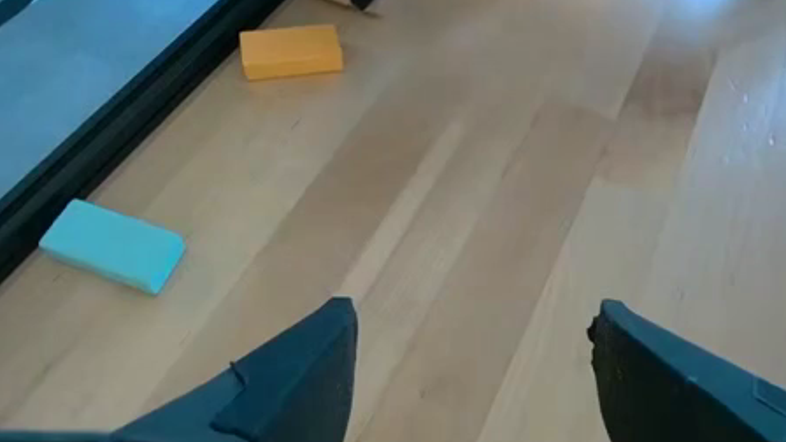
> Assuming the lens faces south, is the orange block seen at (x=283, y=49) west or east of the teal block seen at (x=95, y=239)?
west
> In a mirrored, selfie-style preview of this shot, which way from the orange block seen at (x=283, y=49) is the teal block seen at (x=95, y=239): left or right?
right
